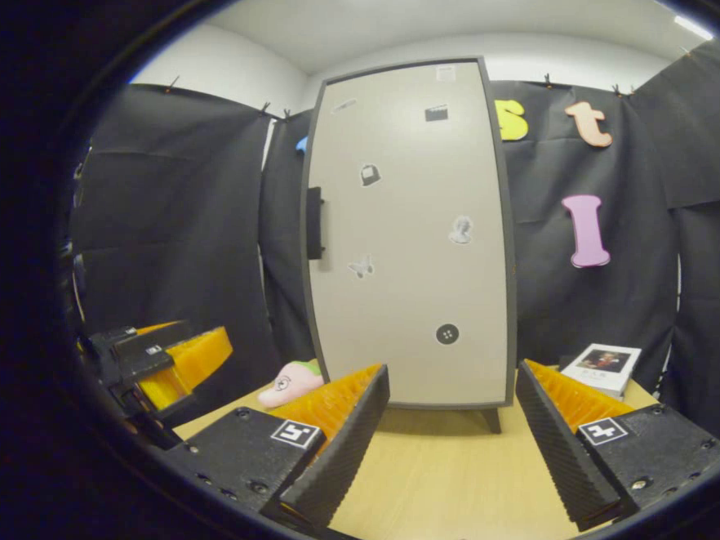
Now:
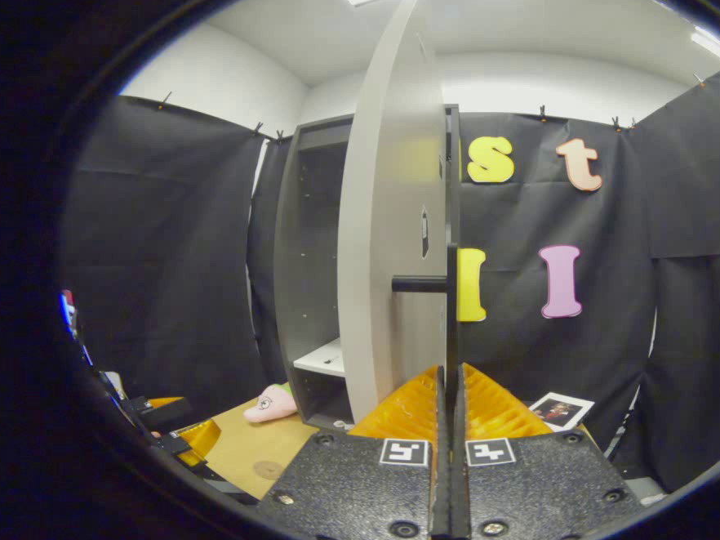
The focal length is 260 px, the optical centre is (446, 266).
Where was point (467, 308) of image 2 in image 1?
hidden
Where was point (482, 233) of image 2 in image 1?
hidden
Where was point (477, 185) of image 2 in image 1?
hidden
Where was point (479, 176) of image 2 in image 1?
hidden
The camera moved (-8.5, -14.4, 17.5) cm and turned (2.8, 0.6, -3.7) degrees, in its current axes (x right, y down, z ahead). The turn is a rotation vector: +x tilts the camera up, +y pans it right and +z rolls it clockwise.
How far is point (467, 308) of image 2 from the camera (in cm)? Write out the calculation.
Same point in image 1: hidden, so can't triangulate
Depth by eye ~ 91.0 cm
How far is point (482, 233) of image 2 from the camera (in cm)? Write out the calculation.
Same point in image 1: hidden, so can't triangulate
Depth by eye ~ 93.4 cm
